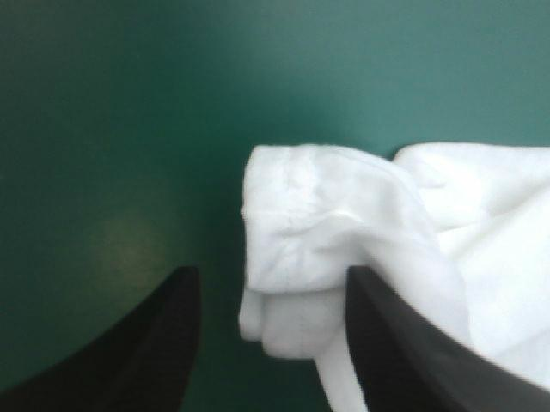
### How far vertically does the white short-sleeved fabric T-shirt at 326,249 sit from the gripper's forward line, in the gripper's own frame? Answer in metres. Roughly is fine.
0.01 m up

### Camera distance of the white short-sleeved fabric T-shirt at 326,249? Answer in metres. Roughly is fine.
about 0.12 m

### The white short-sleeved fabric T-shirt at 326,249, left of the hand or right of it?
right

